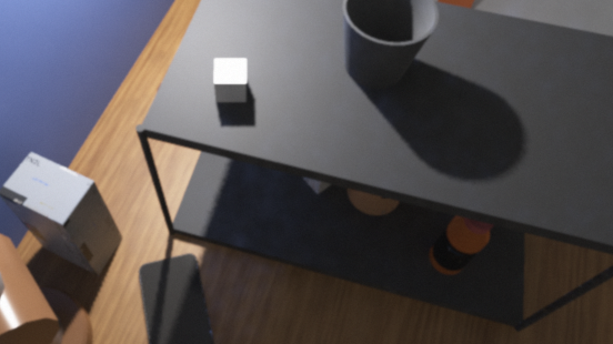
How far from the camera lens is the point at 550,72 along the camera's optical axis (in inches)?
23.40

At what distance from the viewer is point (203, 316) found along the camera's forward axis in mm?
685

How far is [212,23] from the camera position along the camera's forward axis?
0.591m

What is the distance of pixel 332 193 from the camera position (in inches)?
30.58

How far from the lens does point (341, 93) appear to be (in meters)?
0.558

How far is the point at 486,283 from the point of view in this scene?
73.5 cm

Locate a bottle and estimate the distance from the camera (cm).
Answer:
(459, 244), 66.0 cm

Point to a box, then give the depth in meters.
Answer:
(62,212), 0.568 meters

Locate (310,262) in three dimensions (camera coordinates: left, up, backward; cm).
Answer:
(-0.4, -11.7, -72.5)

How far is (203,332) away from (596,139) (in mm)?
481

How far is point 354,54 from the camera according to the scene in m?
0.527

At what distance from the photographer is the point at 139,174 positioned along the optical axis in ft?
2.562

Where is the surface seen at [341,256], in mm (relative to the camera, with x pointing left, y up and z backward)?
(-44, -111, -733)

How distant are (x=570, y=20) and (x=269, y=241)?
1.919m

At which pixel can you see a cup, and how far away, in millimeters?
(388, 22), 569 millimeters

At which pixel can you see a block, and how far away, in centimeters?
(230,80), 51.7 centimeters
